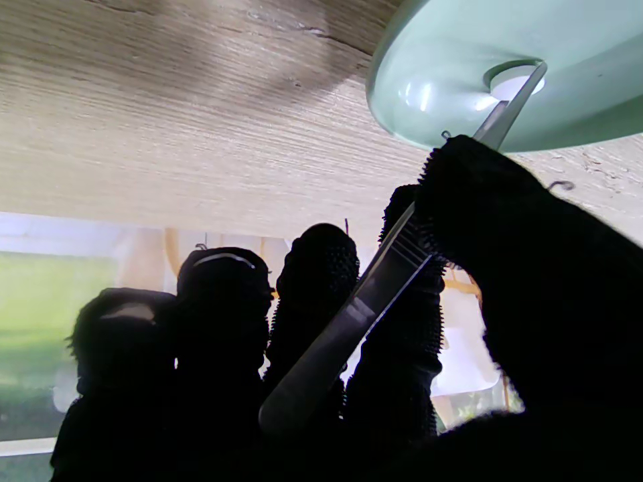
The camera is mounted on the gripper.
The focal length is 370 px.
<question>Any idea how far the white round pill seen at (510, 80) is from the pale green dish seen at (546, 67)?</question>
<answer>1.0 centimeters</answer>
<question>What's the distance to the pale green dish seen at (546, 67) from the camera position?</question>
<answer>10.8 centimeters</answer>
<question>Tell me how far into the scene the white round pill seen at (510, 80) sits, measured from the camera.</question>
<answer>11.1 centimeters</answer>
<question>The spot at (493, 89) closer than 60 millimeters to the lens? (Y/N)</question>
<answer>N</answer>
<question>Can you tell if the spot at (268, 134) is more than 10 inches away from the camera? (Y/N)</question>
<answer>N</answer>
